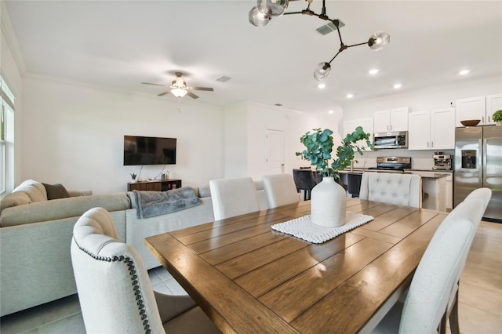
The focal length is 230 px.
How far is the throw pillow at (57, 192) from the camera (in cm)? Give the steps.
Edges: (41, 183), (69, 196)
Real size: about 40.7 cm
Size in pixels = sqrt((69 - 41)^2 + (196 - 183)^2) = 31 px
Depth = focal length * real size / size in pixels = 230 * 40.7 / 31 = 302.0 cm
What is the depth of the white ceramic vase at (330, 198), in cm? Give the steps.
Edges: (328, 176), (328, 227)
Real size: about 32.9 cm
Size in pixels = 227 - 176 = 51 px
Depth = focal length * real size / size in pixels = 230 * 32.9 / 51 = 148.4 cm
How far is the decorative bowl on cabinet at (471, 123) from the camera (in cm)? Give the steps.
Edges: (460, 122), (480, 120)
Real size: about 38.2 cm
Size in pixels = sqrt((480 - 460)^2 + (122 - 120)^2) = 20 px
Depth = focal length * real size / size in pixels = 230 * 38.2 / 20 = 439.3 cm
